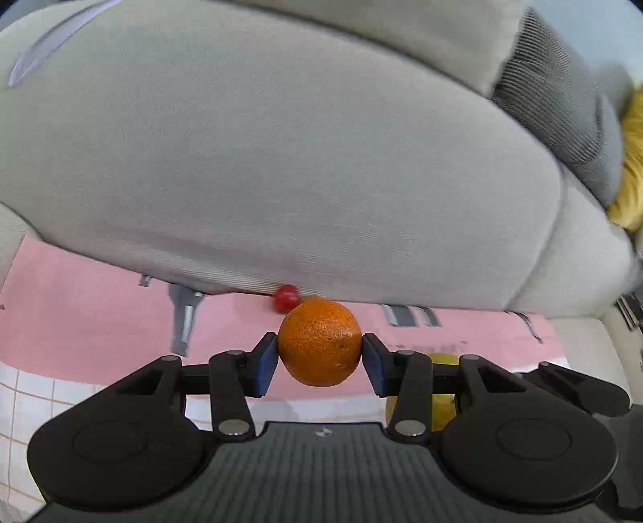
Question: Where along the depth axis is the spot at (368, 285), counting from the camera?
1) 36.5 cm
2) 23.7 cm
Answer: 1

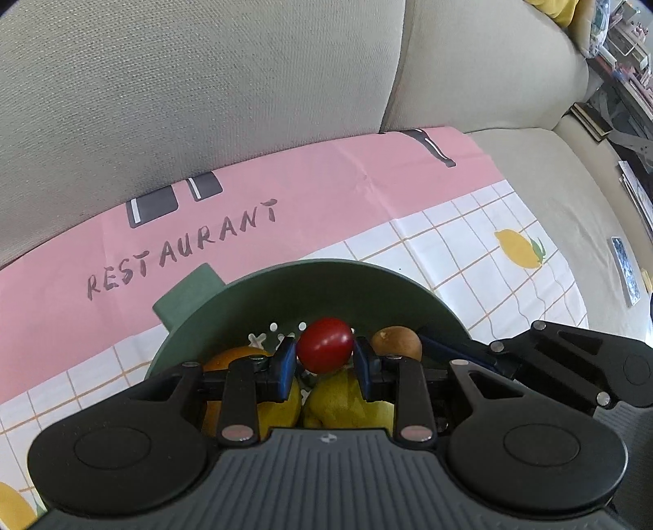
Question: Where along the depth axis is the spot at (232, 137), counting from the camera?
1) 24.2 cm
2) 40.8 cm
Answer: 1

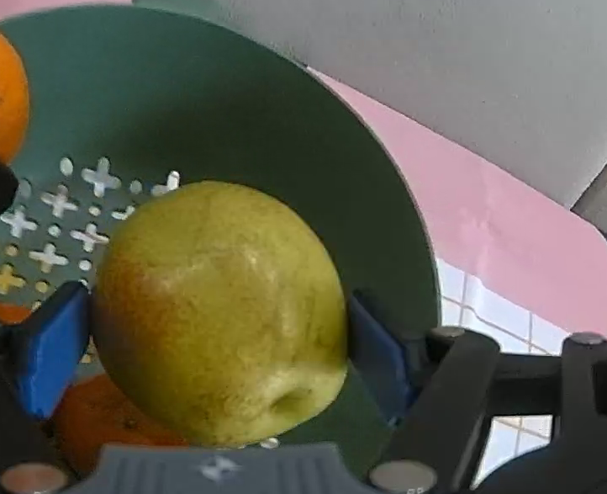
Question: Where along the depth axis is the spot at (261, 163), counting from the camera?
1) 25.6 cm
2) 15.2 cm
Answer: 1

